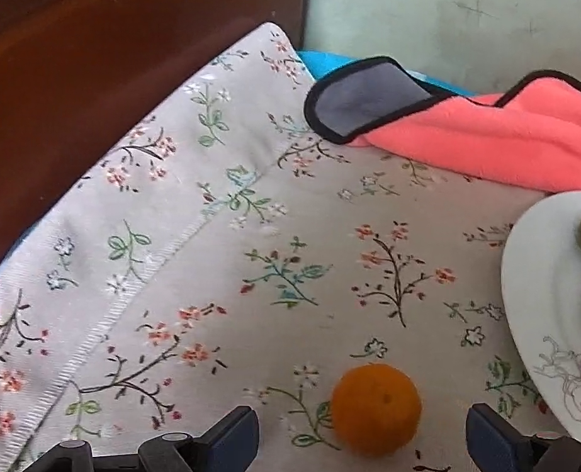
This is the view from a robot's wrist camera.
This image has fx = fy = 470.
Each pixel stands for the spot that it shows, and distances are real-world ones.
- dist point (172, 177) to point (452, 445): 0.183 m
- dist point (579, 326) to point (83, 105): 0.263 m
- dist point (315, 392) to point (443, 106): 0.176 m
- farthest of point (443, 106) and point (315, 392): Point (443, 106)
- far object point (172, 177) vs point (579, 326): Point (172, 177)
- more distant: point (106, 2) or point (452, 445): Point (106, 2)
- measured depth of point (83, 105): 0.209 m
